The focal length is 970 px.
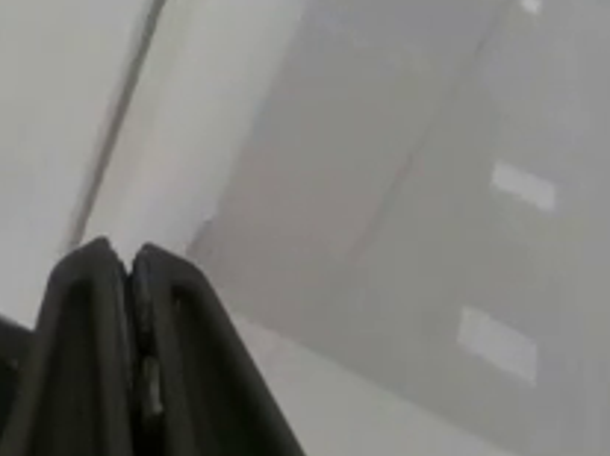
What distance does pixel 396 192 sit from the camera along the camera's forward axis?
1153 mm

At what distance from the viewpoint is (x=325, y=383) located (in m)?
1.157

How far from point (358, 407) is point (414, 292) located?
15.8 centimetres

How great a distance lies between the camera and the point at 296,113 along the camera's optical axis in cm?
113.4

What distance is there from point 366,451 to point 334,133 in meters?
0.360

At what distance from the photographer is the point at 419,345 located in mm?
1242

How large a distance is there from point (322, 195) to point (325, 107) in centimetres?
11.2

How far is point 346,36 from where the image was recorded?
3.539 ft

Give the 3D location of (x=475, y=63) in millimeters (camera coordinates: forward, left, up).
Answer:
(1064, -164, 165)

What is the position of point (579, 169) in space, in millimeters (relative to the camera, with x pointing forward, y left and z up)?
(1093, -271, 57)

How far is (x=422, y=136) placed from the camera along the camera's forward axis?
1113mm

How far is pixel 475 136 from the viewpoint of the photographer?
3.606 feet

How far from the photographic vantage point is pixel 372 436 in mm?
1125

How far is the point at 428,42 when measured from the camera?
106.4cm

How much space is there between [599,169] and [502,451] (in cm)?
34.1

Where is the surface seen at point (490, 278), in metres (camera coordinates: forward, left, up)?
(1.176, -0.202, -0.061)
